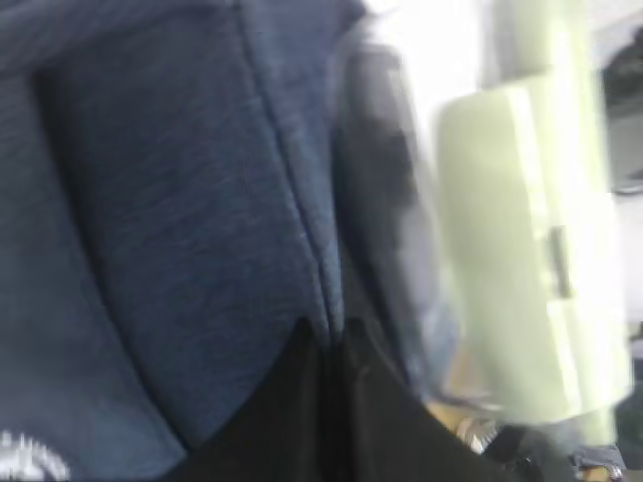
- depth of the spot at pixel column 289, row 356: 9.7 cm.
- the spot at pixel column 355, row 413 distance from lens: 7.9 cm.
- depth of the spot at pixel column 390, row 425: 7.5 cm.
- the spot at pixel column 310, row 446 distance from lens: 7.3 cm.
